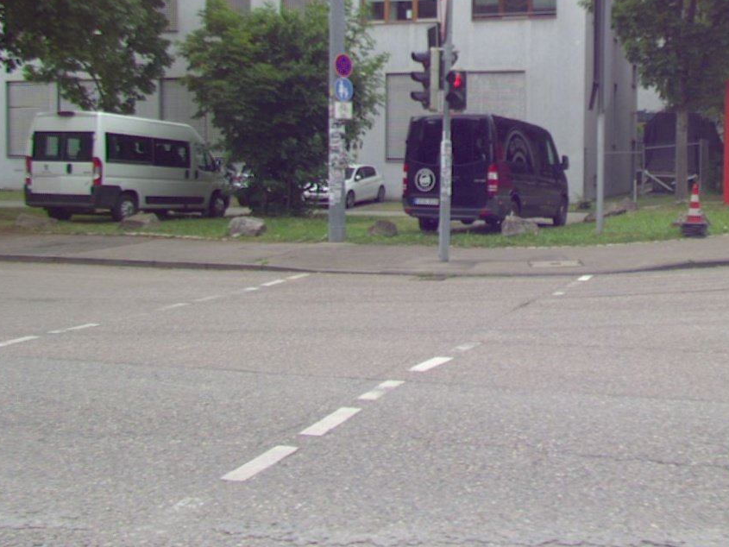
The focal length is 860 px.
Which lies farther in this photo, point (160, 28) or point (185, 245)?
point (160, 28)

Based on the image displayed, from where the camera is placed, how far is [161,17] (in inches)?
1521

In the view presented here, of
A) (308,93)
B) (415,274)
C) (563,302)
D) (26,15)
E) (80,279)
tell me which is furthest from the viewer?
(26,15)

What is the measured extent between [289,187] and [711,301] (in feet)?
46.5

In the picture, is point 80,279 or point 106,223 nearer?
point 80,279

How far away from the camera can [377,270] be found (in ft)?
44.1

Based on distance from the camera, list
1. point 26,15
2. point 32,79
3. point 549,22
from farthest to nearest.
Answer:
1. point 32,79
2. point 549,22
3. point 26,15

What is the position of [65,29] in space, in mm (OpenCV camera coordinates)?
(-6715, -5432, 20647)

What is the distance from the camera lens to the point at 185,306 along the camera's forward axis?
1086 cm

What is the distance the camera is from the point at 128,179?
21.0 m

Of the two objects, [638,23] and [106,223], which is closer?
[638,23]

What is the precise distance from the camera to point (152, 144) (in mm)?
21670

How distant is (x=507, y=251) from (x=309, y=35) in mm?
8680

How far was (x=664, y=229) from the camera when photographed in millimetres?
16838

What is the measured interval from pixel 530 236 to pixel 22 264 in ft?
28.3

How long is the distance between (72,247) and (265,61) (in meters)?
6.08

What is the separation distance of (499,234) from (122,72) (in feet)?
68.6

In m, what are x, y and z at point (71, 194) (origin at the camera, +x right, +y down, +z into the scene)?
(-6.36, -1.75, 20.42)

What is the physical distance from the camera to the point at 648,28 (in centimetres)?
2096

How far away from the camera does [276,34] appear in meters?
20.4

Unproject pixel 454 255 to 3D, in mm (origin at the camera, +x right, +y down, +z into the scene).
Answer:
(1519, -277, 14470)

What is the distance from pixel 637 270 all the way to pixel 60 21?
15.9 meters

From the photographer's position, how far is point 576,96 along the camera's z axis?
3071cm
